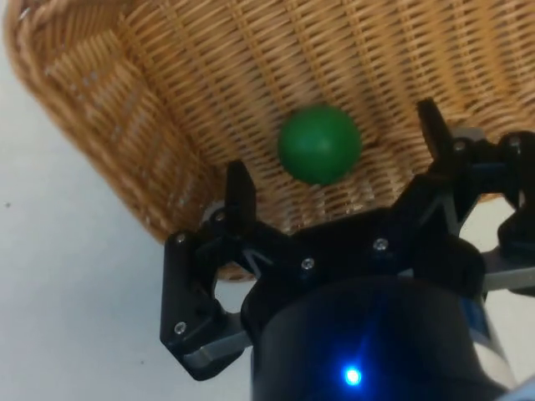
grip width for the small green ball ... 45 mm
